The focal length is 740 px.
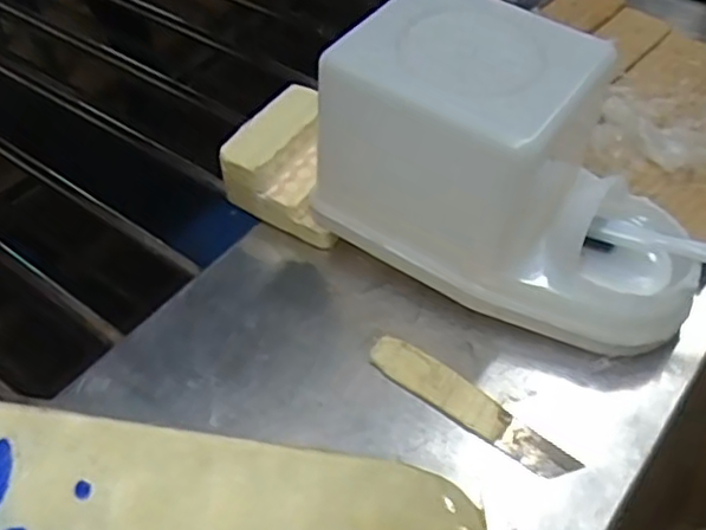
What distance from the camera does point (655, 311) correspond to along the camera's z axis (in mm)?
338

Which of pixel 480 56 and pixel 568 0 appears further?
pixel 568 0

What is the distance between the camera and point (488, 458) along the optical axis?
323mm

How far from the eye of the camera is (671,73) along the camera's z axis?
0.492 meters

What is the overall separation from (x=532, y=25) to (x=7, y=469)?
320 mm

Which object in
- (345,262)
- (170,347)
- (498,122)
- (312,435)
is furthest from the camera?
(345,262)

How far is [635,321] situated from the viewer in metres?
0.340

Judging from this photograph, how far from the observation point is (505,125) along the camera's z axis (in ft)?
0.986

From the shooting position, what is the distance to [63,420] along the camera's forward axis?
83 mm

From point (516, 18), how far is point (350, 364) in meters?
0.184

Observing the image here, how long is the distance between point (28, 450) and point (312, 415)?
26.6 centimetres

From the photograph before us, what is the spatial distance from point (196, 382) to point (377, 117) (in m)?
0.152

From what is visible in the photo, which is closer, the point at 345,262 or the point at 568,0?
the point at 345,262

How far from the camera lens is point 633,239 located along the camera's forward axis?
35.5cm

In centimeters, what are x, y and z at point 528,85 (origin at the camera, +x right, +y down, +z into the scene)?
(7.6, -7.8, 32.0)

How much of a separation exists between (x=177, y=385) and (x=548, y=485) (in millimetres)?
176

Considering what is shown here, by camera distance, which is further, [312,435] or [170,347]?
[170,347]

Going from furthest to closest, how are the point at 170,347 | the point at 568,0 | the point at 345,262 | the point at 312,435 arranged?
the point at 568,0 → the point at 345,262 → the point at 170,347 → the point at 312,435

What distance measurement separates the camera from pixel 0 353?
72.8 centimetres

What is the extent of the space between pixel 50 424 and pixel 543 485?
0.271 meters

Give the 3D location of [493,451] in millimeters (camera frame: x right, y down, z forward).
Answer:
(62, 82, 325)

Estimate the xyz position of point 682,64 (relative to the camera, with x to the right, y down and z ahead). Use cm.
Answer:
(22.2, -13.5, 49.6)

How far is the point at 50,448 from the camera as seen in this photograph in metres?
0.081
